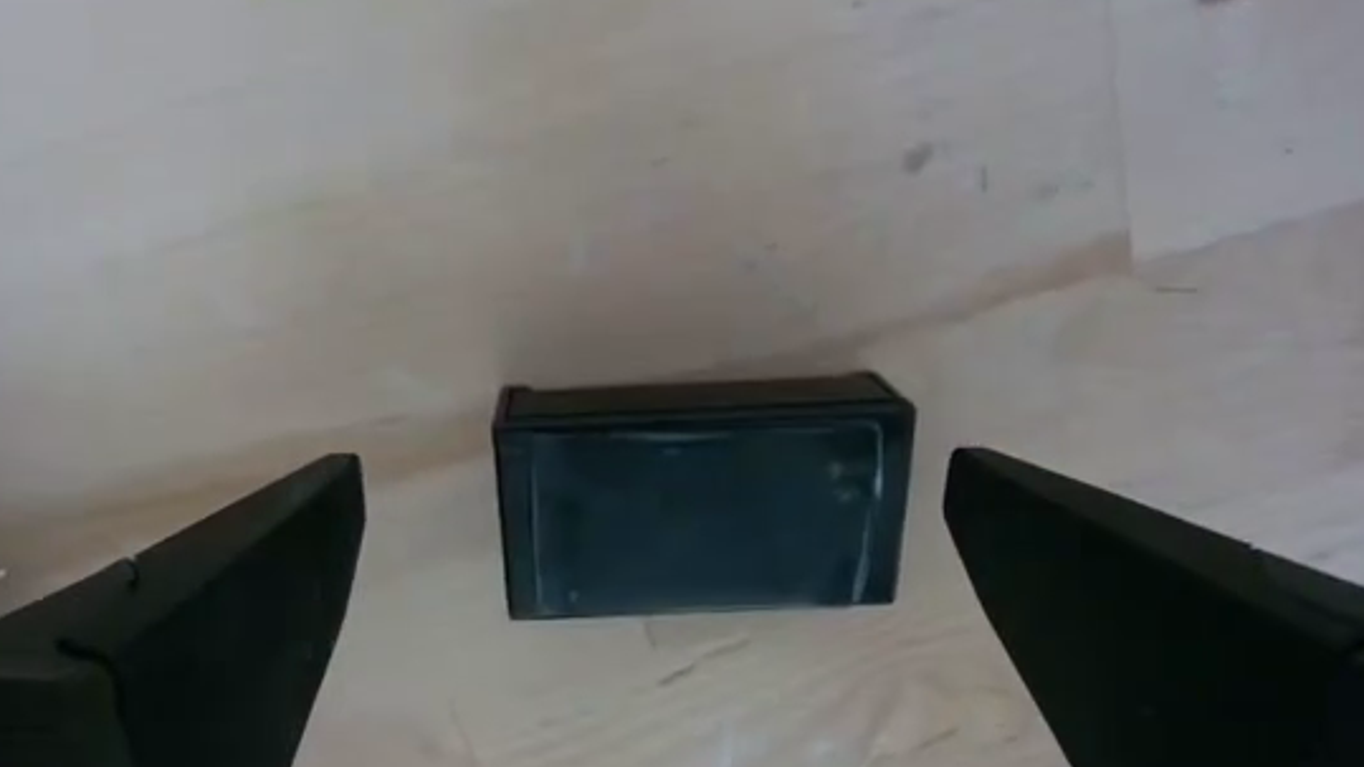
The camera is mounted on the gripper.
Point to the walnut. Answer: No walnut in view, so I can't say.
